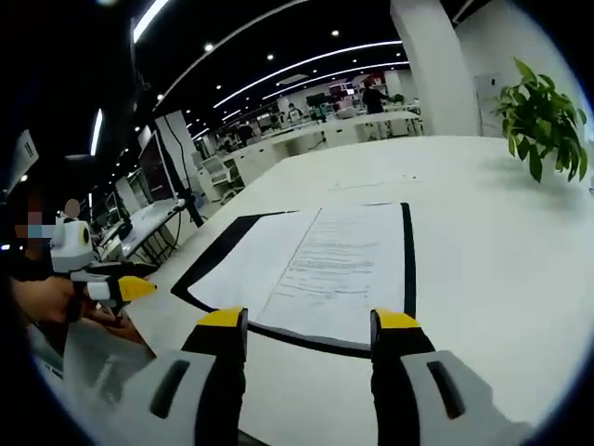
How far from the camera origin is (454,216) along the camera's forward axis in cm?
29.6

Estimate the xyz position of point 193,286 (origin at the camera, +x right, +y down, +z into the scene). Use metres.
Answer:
(-0.238, 0.126, 0.356)

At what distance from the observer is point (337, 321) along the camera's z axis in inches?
8.19

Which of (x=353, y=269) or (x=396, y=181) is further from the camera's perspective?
(x=396, y=181)

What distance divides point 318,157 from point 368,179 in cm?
47.0

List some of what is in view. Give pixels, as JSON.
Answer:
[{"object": "plant", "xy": [544, 122]}]

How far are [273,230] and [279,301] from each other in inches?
8.43

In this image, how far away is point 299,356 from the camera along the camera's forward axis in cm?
19.3

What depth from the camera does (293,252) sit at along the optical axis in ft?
1.148

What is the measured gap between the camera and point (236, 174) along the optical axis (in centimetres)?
322.3

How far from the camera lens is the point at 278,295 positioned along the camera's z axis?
272mm

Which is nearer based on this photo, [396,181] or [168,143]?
[396,181]

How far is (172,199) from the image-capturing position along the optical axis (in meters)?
0.515

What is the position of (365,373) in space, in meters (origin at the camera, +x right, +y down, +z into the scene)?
(0.062, 0.150, 0.154)

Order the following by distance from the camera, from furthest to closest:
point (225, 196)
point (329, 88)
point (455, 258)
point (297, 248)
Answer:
point (329, 88), point (225, 196), point (297, 248), point (455, 258)

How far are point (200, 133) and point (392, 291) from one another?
6480 mm

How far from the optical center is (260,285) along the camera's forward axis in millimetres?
301

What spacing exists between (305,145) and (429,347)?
381.7 cm
